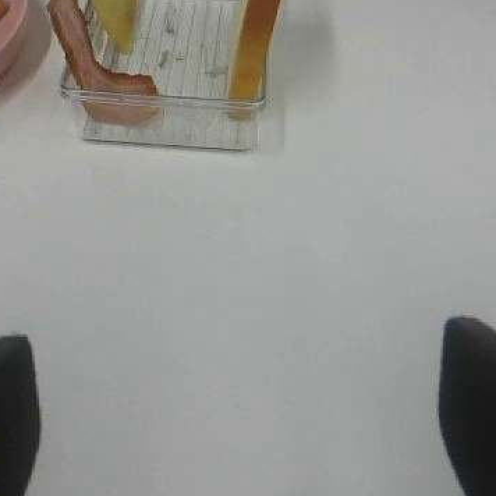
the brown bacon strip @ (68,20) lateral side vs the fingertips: Left
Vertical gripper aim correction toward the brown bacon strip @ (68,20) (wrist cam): Up
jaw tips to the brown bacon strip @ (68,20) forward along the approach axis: 0.352 m
